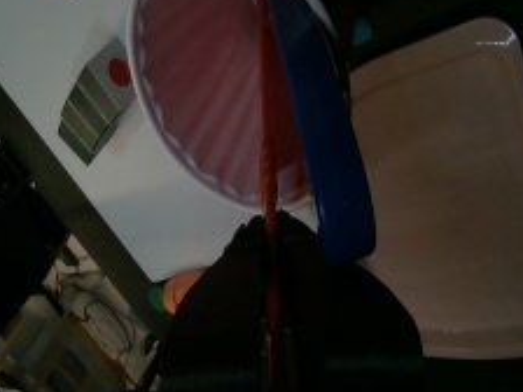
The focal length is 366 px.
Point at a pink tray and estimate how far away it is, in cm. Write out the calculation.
Location: (453, 150)
Endpoints: (440, 32), (471, 358)
Size in pixels = sqrt((471 - 440)^2 + (358 - 32)^2) = 327 px
Real size: about 21.9 cm
Depth = focal length * real size / size in pixels = 366 * 21.9 / 327 = 24.5 cm
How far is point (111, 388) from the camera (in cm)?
291.0
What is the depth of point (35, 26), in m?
0.342
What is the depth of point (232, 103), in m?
0.215
